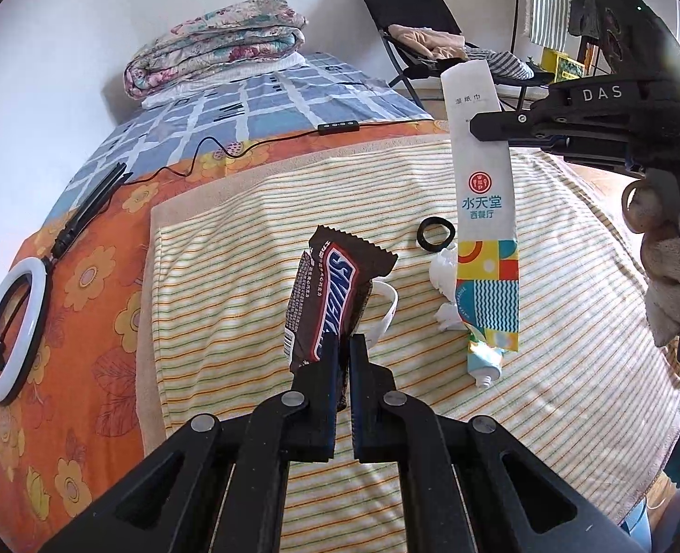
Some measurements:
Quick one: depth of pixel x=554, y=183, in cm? About 31.7 centimetres
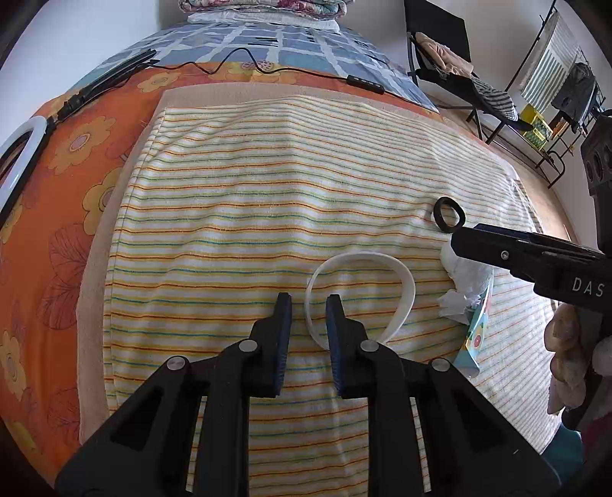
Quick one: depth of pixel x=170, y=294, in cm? About 11.1 centimetres
